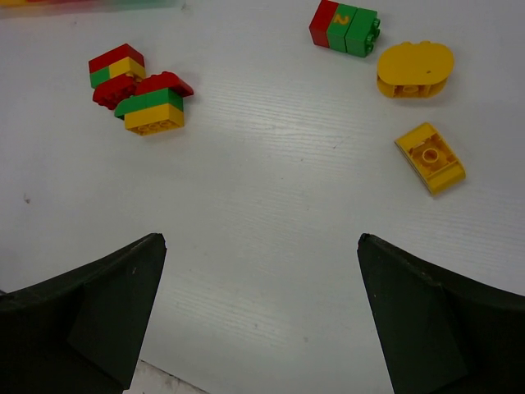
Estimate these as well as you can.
> Suppose the image is a map with north at the bottom. Is the yellow brick at pixel 156,119 north of the green brick at pixel 363,32?
Yes
> If the green brick at pixel 363,32 drifted to the left in the image and the yellow brick at pixel 156,119 didn't move, would the two get closer horizontally?
Yes
> If fog creeps into the image from the bottom edge, which of the yellow brick at pixel 156,119 or the green brick at pixel 363,32 is swallowed first?
The yellow brick
> If the yellow brick at pixel 156,119 is towed to the right on screen, is it being pulled toward the green brick at pixel 363,32?
Yes
